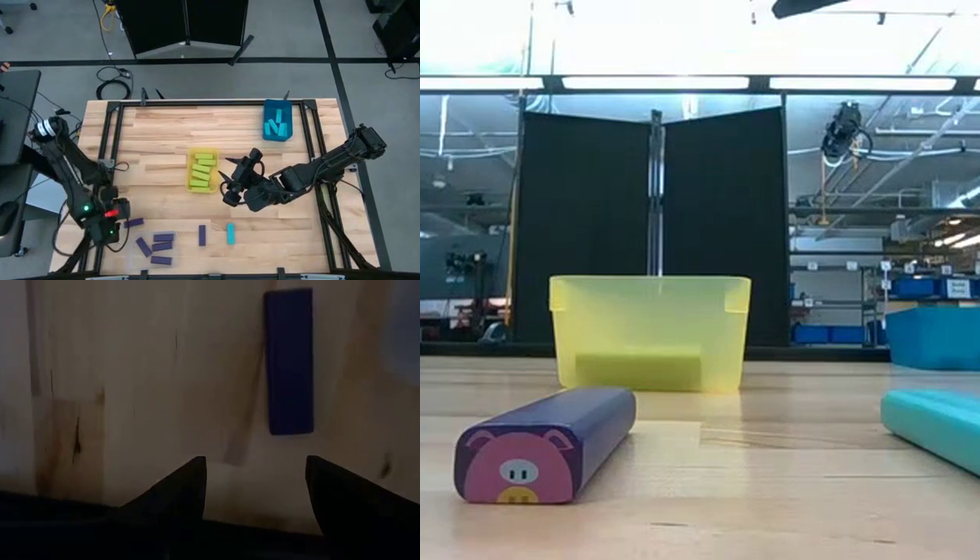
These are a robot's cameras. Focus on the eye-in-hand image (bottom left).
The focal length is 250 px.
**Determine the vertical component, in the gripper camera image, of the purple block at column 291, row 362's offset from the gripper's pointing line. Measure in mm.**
up by 39 mm

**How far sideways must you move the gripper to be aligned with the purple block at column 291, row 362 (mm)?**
right by 22 mm

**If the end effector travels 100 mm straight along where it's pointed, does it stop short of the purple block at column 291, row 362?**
no

